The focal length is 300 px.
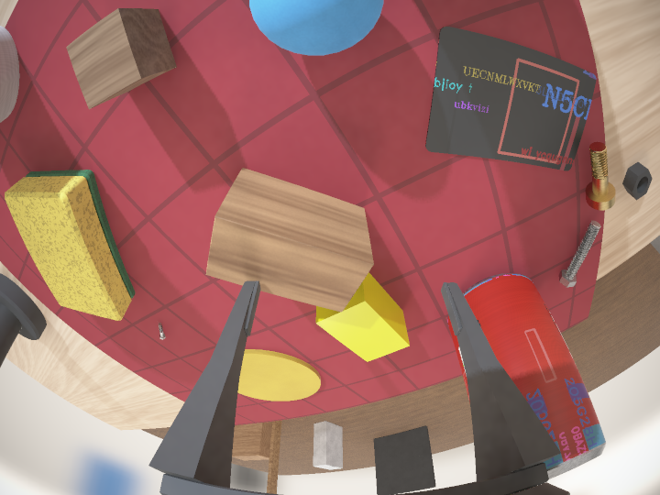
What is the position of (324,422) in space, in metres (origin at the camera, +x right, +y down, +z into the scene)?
(-0.042, 1.460, 2.247)

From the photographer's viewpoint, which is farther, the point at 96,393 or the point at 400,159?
the point at 96,393

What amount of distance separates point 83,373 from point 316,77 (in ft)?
1.500

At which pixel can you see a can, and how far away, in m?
[536, 365], 0.114 m

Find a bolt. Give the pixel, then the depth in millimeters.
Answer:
(599, 187), 112 millimeters

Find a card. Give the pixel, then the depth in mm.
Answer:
(506, 102), 103 mm

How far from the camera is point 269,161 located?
125mm

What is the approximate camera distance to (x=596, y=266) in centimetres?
16.6

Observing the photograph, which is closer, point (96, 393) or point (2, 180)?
point (2, 180)

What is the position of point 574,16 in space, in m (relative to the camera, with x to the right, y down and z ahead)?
(0.106, -0.100, 0.073)

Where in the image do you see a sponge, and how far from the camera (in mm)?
(71, 240), 117 mm

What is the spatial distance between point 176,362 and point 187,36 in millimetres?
256

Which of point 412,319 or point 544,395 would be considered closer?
point 544,395

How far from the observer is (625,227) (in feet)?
0.472

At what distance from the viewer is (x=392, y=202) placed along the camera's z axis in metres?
0.137

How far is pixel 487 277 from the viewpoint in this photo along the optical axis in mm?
169

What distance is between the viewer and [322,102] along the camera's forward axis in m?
0.109

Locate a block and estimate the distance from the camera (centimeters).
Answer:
(290, 241), 10.2 centimeters

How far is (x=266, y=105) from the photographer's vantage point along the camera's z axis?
10.9 centimetres

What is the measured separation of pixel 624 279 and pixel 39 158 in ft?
7.529

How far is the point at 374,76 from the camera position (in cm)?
10.2

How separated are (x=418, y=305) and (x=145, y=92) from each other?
0.189 metres
